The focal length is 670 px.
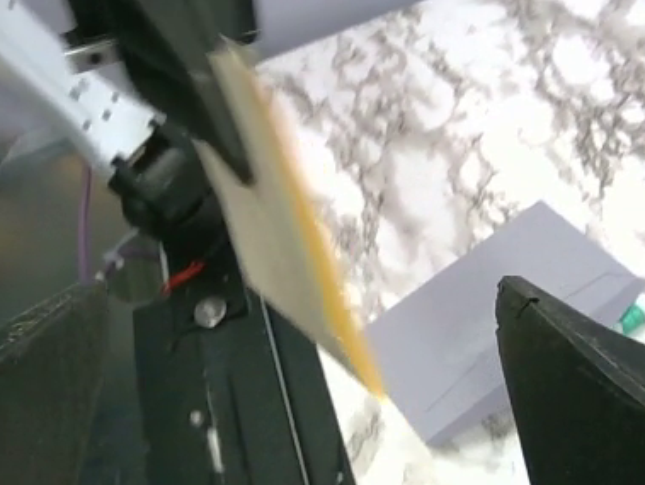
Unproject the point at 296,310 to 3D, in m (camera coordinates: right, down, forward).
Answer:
(-0.008, 0.022, 0.220)

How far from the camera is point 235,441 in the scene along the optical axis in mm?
552

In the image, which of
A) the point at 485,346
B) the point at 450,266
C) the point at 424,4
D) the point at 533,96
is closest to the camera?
the point at 485,346

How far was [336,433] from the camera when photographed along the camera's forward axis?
536mm

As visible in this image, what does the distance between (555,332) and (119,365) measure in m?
0.57

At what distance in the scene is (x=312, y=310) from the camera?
0.20 m

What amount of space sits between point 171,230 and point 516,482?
35.9cm

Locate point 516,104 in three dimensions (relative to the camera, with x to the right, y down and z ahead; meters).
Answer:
(0.201, -0.143, 0.683)

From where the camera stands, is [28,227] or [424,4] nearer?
[28,227]

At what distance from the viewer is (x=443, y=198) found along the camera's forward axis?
0.64 meters

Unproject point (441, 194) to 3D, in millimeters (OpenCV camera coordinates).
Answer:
(115, -46, 642)

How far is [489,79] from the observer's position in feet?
2.35

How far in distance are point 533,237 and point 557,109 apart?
0.518 feet

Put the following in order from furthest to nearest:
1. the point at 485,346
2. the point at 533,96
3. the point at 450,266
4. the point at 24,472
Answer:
the point at 533,96
the point at 450,266
the point at 485,346
the point at 24,472

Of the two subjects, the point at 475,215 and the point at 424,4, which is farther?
the point at 424,4

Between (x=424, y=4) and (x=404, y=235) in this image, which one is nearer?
(x=404, y=235)

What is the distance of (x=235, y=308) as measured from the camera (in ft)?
2.04

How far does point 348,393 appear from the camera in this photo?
0.55m

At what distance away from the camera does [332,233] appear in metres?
0.65

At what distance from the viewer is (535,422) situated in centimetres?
12.3

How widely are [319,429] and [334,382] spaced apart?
4.1 cm

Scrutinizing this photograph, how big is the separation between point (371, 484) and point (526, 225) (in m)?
0.26

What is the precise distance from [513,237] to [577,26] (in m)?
0.29
